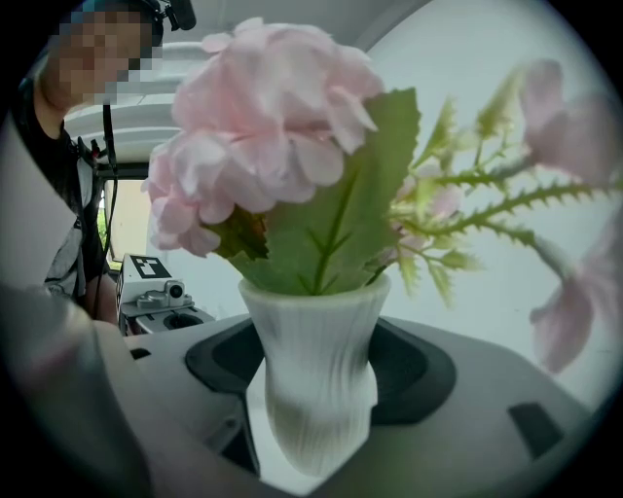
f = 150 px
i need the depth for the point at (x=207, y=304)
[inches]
28.2
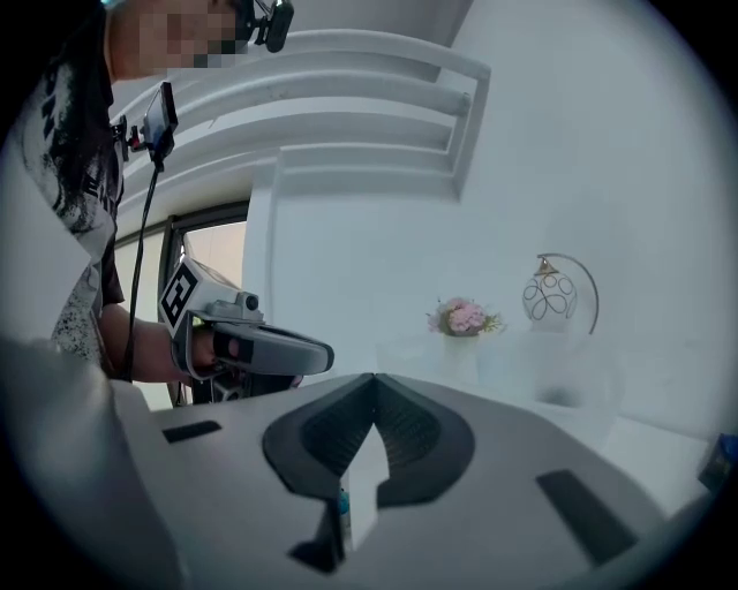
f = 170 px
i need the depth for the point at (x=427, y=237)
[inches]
30.2
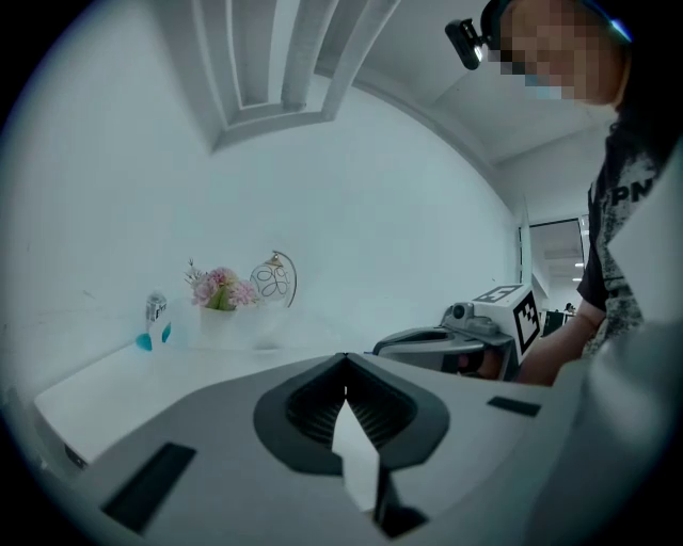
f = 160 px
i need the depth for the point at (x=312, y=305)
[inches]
26.4
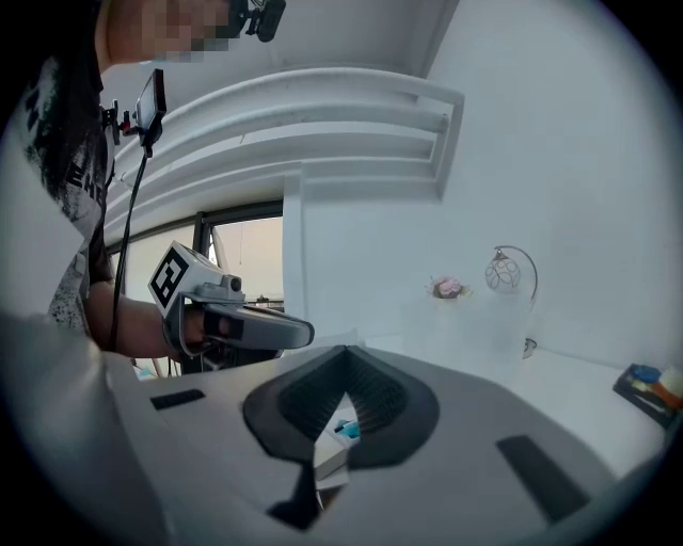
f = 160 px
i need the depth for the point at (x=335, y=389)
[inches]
3.5
